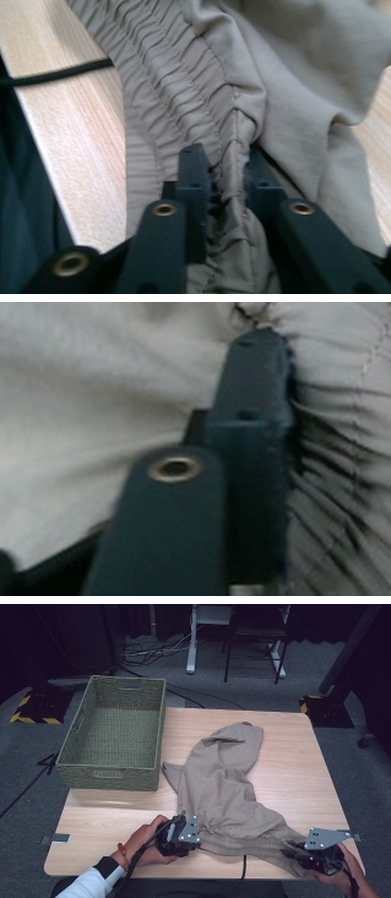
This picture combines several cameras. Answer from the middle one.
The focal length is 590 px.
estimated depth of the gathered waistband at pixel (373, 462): 95 millimetres.
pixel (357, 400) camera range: 96 millimetres.
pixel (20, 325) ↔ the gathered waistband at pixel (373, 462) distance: 79 millimetres.
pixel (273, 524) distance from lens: 83 millimetres.
